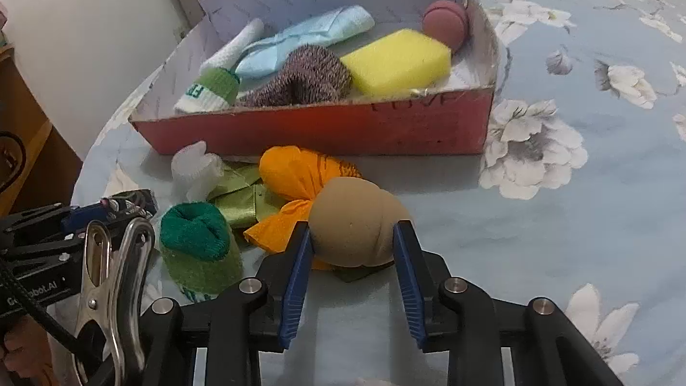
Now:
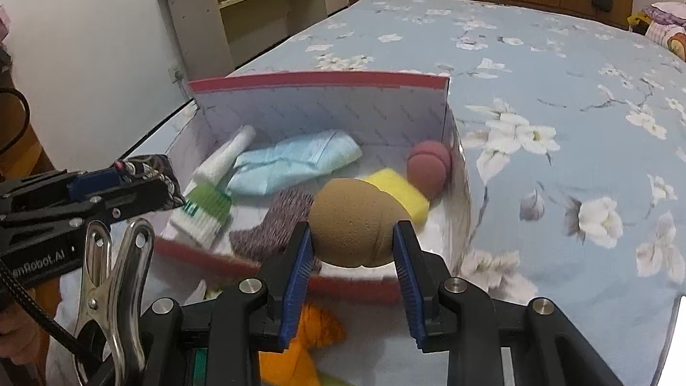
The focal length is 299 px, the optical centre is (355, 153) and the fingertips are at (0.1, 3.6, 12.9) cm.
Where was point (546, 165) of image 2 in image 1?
[565, 34]
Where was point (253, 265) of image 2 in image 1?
[260, 110]
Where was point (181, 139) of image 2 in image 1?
[186, 45]
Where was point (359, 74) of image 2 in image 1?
out of view
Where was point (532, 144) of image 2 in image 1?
[548, 20]
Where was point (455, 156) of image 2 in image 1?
[471, 11]
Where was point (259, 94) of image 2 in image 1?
out of view
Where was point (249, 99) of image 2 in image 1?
out of view
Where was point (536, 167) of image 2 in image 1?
[556, 35]
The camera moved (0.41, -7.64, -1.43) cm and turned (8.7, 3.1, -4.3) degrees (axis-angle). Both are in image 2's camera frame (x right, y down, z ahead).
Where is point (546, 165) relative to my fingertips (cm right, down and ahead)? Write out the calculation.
In image 1: (565, 34)
Lens distortion: too large to triangulate
Depth ≈ 25.8 cm
Right of the camera ≈ 19.4 cm
Down from the camera ≈ 1.2 cm
Offset = (right, down, depth) - fingertips = (19.4, 1.2, 25.8) - (0.1, 3.6, 12.9) = (19.3, -2.4, 12.9) cm
Is that point where the fingertips would close? no
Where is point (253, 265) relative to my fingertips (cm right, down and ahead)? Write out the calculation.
In image 1: (260, 110)
Lens distortion: too large to triangulate
Depth ≈ 17.4 cm
Right of the camera ≈ -6.5 cm
Down from the camera ≈ 7.2 cm
Offset = (right, down, depth) - fingertips = (-6.5, 7.2, 17.4) - (0.1, 3.6, 12.9) = (-6.6, 3.6, 4.5) cm
Is that point where the fingertips would close? no
